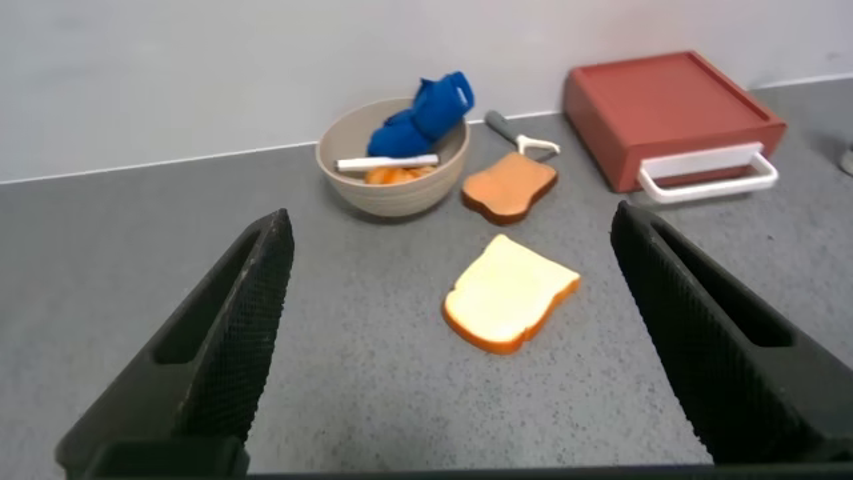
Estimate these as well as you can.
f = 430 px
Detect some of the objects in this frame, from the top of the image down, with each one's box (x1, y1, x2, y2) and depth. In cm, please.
red box: [564, 52, 786, 192]; 58.1 cm
blue cloth: [368, 72, 474, 157]; 54.6 cm
beige bowl: [316, 99, 469, 217]; 61.7 cm
metal object: [485, 111, 560, 155]; 70.6 cm
brown toast slice: [462, 152, 557, 225]; 56.8 cm
orange object: [365, 167, 434, 184]; 58.5 cm
white bread slice: [444, 235, 580, 355]; 46.2 cm

